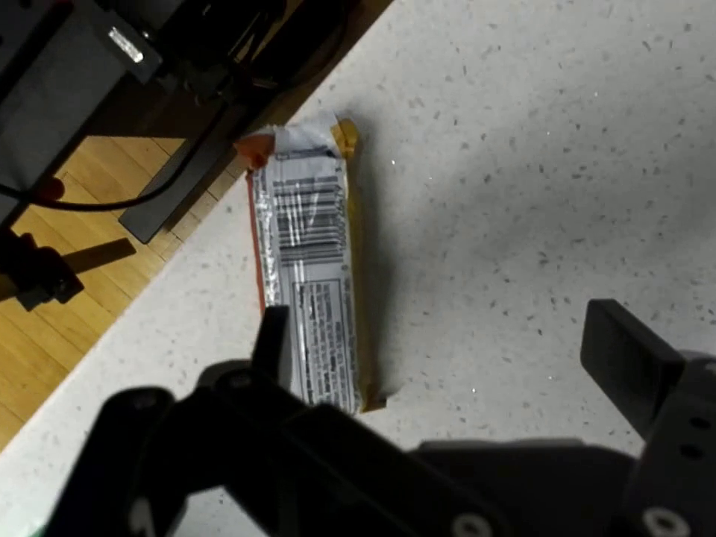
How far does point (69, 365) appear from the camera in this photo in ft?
3.991

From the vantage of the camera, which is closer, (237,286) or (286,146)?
(286,146)

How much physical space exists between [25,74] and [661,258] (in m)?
0.331

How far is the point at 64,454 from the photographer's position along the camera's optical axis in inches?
9.81

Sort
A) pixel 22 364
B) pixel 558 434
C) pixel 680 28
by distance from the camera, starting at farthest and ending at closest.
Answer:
1. pixel 22 364
2. pixel 558 434
3. pixel 680 28

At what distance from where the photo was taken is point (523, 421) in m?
0.239

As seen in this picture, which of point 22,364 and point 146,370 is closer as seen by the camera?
point 146,370

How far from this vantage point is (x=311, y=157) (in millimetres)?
207

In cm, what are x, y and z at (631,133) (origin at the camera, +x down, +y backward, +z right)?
(-5.1, -21.1, 10.3)

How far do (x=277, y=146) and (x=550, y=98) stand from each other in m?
0.105

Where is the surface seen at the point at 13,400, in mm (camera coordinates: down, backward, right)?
(306, -1235, -800)

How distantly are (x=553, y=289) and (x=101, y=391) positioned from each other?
20.2 cm

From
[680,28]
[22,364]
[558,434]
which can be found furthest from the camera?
[22,364]

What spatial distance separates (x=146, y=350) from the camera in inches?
9.37

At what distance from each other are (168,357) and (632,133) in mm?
210

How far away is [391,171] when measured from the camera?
217 millimetres

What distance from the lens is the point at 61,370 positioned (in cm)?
122.0

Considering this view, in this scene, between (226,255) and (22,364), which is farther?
(22,364)

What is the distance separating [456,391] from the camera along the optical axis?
23.7 centimetres

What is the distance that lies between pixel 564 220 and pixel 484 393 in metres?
0.079

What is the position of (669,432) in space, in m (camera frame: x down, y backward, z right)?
(0.027, -0.093, 0.052)

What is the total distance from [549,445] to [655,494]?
25 mm

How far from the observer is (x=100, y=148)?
112.1 cm
